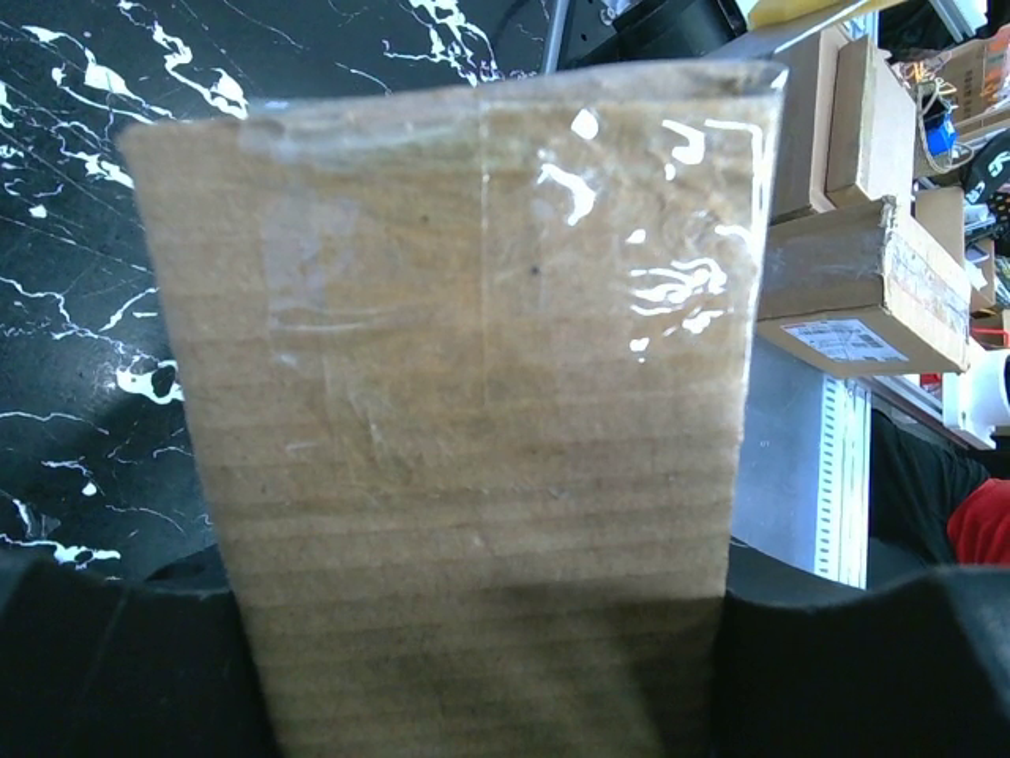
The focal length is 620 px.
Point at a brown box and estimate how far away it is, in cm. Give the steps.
Location: (461, 307)
Opposite edges: (186, 414), (742, 409)
Span in pixels = sqrt((742 - 186)^2 + (414 - 409)^2) = 556 px
Actual span: about 5.1 cm
Distance = focal length * actual span / span in pixels = 620 * 5.1 / 556 = 5.7 cm
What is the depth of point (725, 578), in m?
0.07
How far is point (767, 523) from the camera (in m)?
0.63
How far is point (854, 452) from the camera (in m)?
0.76
